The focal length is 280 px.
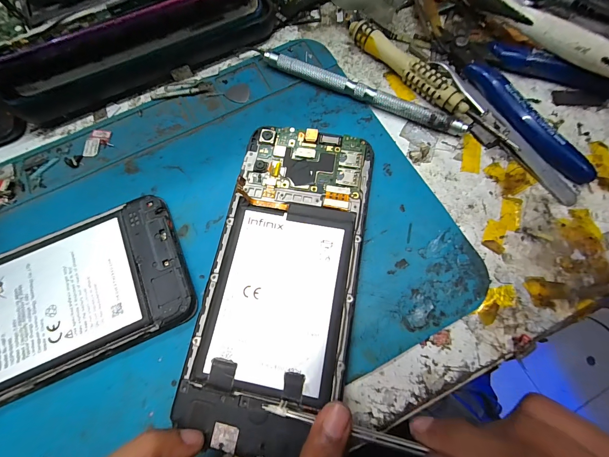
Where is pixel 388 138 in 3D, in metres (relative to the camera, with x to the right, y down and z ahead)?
(0.050, -0.054, 0.169)

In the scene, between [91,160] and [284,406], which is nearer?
[284,406]

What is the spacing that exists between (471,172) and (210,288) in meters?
0.155

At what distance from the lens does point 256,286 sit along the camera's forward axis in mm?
137

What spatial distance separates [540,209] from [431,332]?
0.301 feet

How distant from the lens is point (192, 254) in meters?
0.152

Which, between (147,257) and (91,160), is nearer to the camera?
(147,257)

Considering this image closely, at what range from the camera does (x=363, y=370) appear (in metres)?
0.130

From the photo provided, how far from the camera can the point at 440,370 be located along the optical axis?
0.130 m

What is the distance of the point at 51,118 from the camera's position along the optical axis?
0.178m

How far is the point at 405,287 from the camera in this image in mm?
142

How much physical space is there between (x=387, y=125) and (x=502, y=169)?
2.74 inches

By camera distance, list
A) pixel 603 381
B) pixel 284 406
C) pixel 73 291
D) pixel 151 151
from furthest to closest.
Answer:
pixel 603 381
pixel 151 151
pixel 73 291
pixel 284 406

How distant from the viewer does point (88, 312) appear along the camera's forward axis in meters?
0.136

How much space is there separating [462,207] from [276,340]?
0.394 feet

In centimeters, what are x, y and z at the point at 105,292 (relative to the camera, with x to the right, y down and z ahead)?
(-9.8, 3.1, 13.9)

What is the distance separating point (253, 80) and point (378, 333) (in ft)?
0.557

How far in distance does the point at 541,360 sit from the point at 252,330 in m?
1.152

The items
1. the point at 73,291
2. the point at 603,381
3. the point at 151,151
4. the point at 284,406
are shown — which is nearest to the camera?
the point at 284,406

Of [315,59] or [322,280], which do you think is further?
[315,59]

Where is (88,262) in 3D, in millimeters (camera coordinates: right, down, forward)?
(-110, 17, 145)

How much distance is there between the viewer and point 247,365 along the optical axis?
0.126 meters

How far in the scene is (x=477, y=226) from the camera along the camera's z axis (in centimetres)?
15.1
